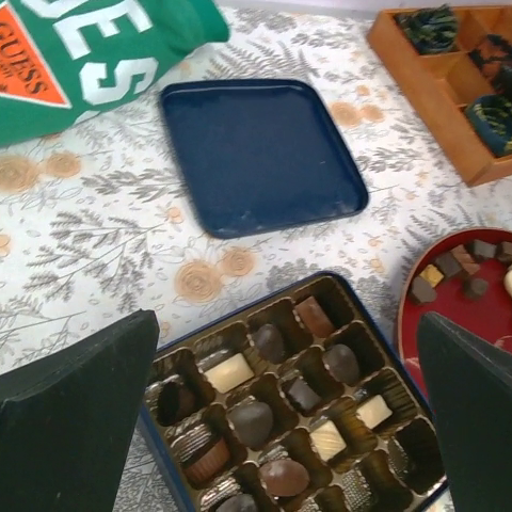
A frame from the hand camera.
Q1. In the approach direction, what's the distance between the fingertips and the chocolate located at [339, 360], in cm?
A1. Roughly 9.5 centimeters

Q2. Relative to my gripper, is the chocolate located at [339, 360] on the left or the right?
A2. Right

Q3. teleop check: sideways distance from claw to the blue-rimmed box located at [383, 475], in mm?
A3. Right: 70 millimeters

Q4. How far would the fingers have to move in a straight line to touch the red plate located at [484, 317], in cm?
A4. Roughly 37.9 centimeters

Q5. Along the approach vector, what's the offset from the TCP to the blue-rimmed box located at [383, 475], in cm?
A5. Roughly 1.6 centimeters

